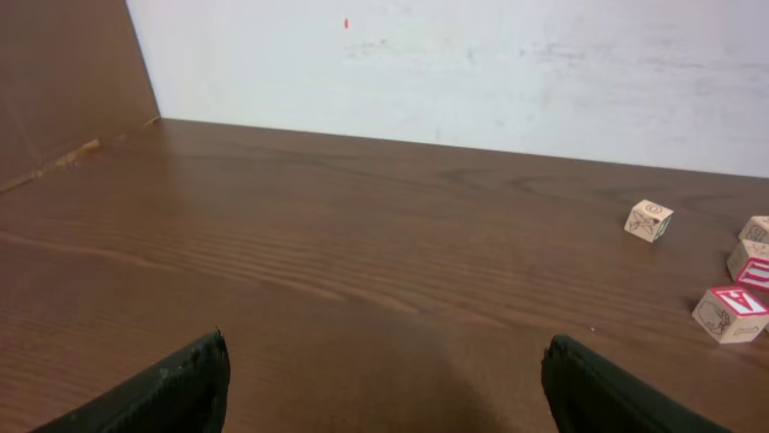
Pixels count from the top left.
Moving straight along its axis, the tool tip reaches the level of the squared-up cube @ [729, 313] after 6.1 in.
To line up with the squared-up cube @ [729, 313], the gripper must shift right.
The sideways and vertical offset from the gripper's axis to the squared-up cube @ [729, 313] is 9.9 in right and 4.6 in down.
